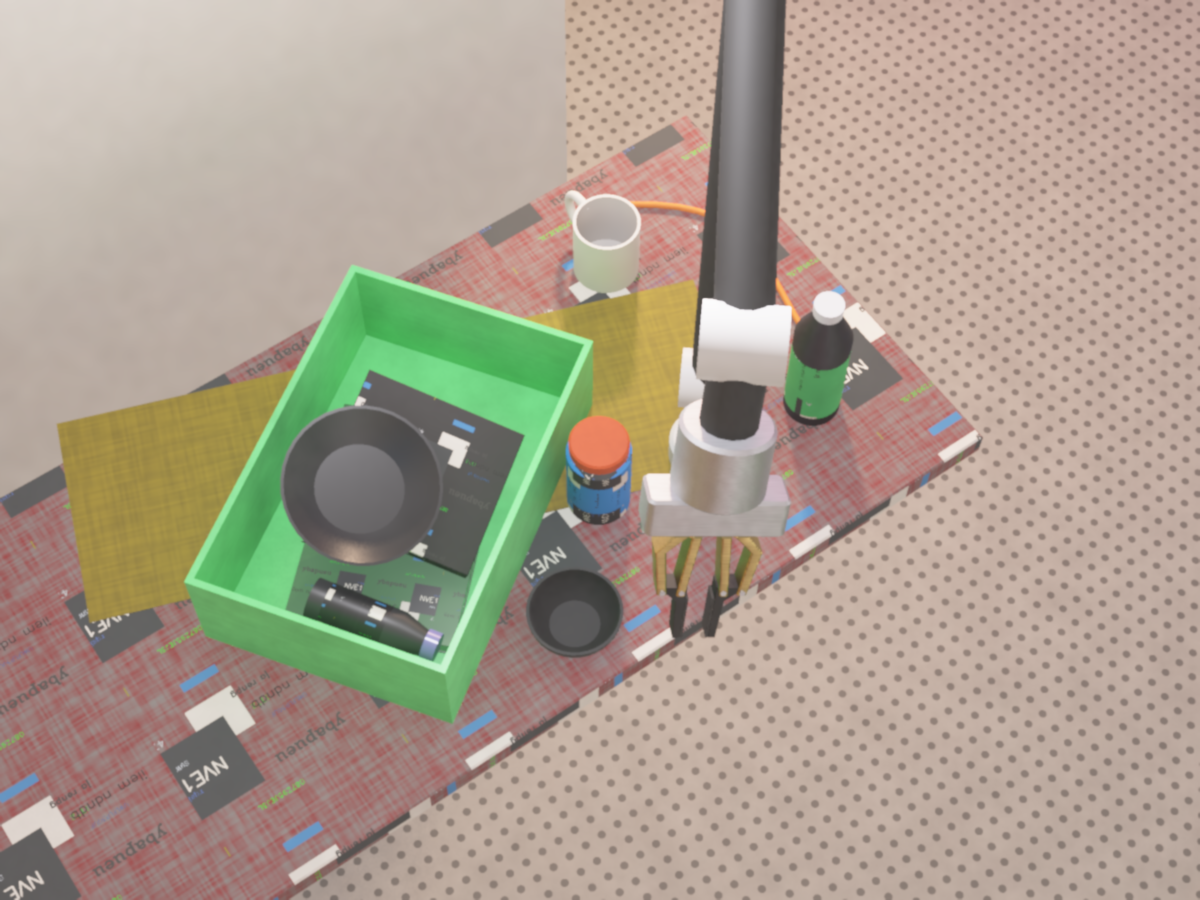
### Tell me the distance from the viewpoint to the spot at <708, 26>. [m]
3.46 metres

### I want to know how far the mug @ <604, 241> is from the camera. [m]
2.19 metres

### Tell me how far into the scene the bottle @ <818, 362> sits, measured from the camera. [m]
1.97 metres

